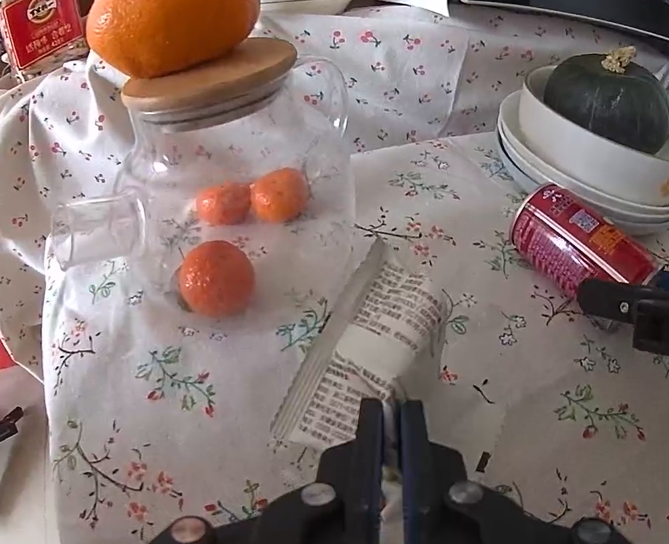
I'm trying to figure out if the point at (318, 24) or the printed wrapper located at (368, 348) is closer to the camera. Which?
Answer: The printed wrapper located at (368, 348).
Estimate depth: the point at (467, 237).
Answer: Roughly 260 mm.
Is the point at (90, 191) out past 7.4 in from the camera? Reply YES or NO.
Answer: YES.
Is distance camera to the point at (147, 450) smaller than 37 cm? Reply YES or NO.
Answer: YES.
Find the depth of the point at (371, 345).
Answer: Roughly 128 mm.
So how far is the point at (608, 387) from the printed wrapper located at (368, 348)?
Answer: Roughly 145 mm.
